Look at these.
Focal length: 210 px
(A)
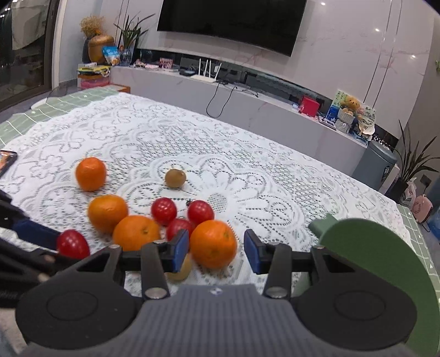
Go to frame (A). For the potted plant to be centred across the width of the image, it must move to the right.
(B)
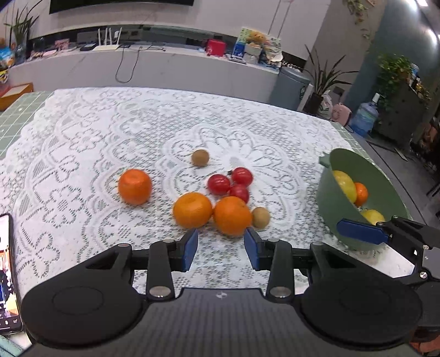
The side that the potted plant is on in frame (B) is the right.
